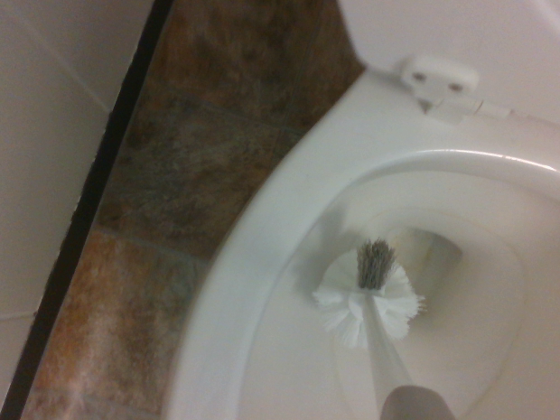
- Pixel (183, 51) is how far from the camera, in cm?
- 67.2cm.
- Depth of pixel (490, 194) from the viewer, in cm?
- 41.7cm.
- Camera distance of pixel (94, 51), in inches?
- 19.4in.
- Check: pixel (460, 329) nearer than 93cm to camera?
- Yes.
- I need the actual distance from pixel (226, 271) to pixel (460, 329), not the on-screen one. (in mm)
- 286mm.
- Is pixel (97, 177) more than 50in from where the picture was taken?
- No.
